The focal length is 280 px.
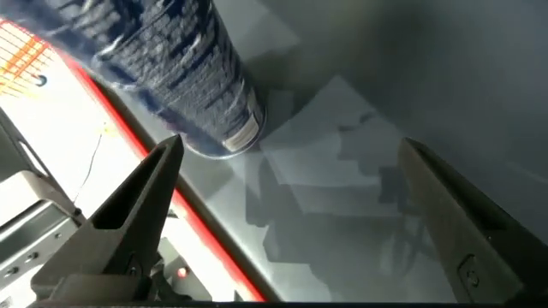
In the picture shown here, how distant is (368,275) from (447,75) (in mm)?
166

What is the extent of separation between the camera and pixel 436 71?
22.3 cm

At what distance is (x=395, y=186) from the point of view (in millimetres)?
212

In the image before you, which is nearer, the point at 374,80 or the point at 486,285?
the point at 486,285

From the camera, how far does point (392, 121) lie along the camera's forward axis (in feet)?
0.726

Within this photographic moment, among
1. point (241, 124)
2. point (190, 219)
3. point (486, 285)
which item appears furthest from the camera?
point (190, 219)

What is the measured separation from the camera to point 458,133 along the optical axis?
213mm

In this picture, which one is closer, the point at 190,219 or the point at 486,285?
the point at 486,285

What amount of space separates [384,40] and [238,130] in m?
0.150

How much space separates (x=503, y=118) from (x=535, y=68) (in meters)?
0.045

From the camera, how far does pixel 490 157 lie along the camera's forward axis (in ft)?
0.680

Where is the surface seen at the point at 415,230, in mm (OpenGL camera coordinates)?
(106, -57, -204)

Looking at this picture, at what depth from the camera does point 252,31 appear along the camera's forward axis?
250mm

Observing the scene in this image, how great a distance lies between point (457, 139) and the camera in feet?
0.697

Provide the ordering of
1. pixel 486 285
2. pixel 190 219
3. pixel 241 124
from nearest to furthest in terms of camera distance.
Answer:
pixel 486 285 < pixel 241 124 < pixel 190 219

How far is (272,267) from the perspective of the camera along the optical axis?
20.6cm

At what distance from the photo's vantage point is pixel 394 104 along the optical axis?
223 millimetres

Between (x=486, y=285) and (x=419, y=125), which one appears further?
(x=419, y=125)

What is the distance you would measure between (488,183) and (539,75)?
0.299 ft

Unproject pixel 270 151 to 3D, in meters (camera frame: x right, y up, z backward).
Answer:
(-0.001, 0.002, -0.227)

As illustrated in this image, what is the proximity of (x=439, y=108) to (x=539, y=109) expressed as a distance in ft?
0.226

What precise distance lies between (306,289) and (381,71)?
0.180 meters

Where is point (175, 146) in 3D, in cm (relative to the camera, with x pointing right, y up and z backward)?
(-4.0, 0.3, -11.6)
